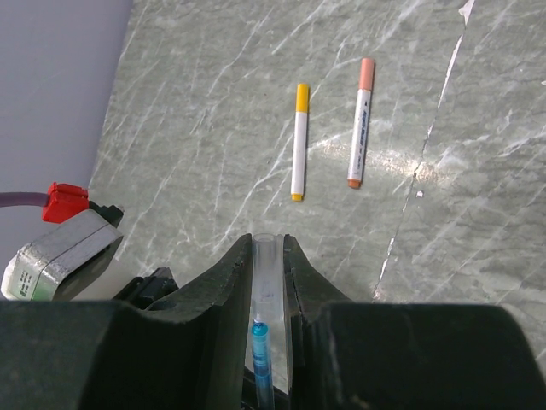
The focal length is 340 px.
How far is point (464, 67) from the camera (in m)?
0.280
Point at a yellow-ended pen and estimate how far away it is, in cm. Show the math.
Position in the image: (302, 93)
Edge pixels: (297, 200), (303, 84)
Apparent size = sqrt((303 - 297)**2 + (200 - 84)**2) = 116 px
True size ~ 12.2 cm
Depth = focal length * true size / apparent size = 340 * 12.2 / 116 = 35.8 cm
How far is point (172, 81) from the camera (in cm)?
47.4
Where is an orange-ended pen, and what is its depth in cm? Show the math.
Position in the image: (367, 68)
Edge pixels: (353, 188), (369, 58)
Apparent size = sqrt((369 - 353)**2 + (188 - 58)**2) = 131 px
True size ~ 12.4 cm
Depth = focal length * true size / apparent size = 340 * 12.4 / 131 = 32.2 cm
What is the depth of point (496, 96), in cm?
26.7
